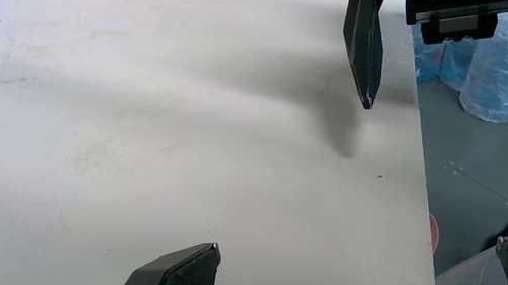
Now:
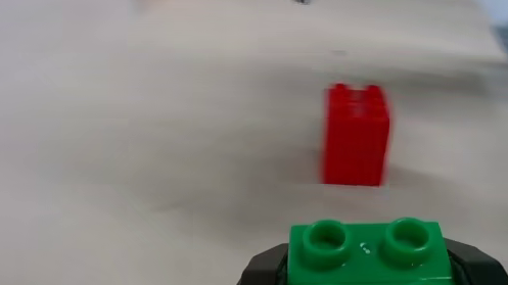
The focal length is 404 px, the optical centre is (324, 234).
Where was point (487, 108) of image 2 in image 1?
hidden
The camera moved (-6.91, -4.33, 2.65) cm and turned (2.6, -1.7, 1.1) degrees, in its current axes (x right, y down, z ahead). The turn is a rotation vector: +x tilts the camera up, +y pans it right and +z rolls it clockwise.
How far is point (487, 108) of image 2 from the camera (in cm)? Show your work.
Match in image 1: hidden, so can't triangulate
Depth ≈ 28.4 cm
